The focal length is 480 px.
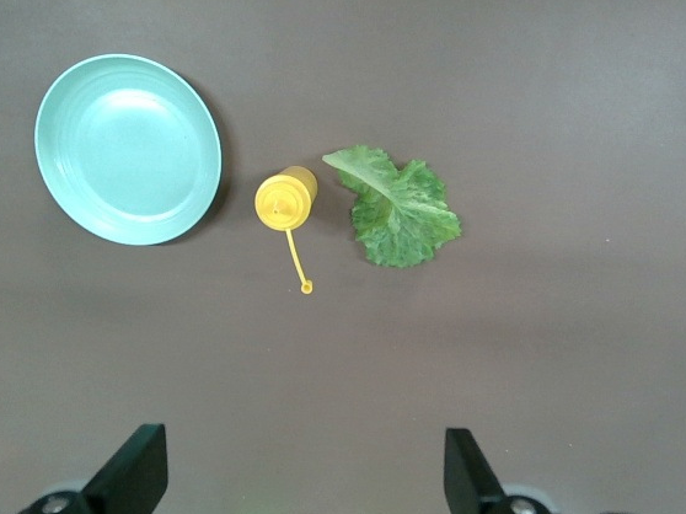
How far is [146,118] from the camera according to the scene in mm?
517

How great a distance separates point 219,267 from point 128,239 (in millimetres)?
106

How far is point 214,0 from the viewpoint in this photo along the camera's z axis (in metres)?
0.491

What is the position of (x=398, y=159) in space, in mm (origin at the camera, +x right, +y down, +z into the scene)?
(62, -109, 532)

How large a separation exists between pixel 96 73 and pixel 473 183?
42.2 cm

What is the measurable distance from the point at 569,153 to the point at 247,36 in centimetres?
37.2

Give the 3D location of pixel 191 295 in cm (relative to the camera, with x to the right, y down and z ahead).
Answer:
(-18.4, 4.7, 57.5)

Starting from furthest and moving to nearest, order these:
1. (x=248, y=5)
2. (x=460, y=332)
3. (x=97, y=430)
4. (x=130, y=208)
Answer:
(x=97, y=430) > (x=460, y=332) > (x=130, y=208) > (x=248, y=5)

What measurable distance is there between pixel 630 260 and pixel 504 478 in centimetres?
33.2

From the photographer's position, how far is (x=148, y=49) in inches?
19.80

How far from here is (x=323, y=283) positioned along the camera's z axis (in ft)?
1.871

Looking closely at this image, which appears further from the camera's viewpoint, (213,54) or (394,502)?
(394,502)

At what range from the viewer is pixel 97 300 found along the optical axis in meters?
0.577

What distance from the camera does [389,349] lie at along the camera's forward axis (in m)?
0.592

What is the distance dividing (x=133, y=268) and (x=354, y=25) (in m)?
0.373

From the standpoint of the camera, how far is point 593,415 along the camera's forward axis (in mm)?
614

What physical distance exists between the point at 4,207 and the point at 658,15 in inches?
29.40

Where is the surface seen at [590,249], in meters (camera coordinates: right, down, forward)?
(0.291, -0.009, 0.557)

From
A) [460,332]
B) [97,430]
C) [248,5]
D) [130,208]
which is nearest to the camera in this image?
[248,5]

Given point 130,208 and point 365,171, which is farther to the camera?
point 130,208

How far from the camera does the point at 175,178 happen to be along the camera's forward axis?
1.750ft

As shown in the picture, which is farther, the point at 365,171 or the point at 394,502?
the point at 394,502

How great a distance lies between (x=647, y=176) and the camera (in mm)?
535
